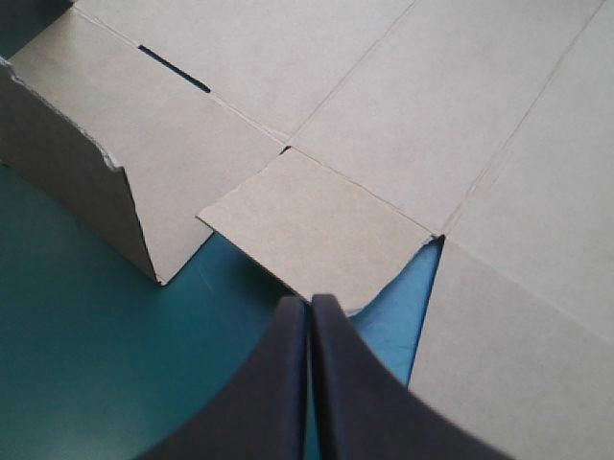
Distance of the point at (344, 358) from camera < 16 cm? yes
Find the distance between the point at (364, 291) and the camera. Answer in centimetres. 19.8 cm
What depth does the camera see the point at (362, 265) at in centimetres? 20.4 cm
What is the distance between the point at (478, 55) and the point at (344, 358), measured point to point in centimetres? 23.2 cm
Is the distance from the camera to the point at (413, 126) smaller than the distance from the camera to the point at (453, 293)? no
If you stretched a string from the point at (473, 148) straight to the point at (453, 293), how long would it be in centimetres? 7.8 cm
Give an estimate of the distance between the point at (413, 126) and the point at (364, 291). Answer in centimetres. 9.7 cm
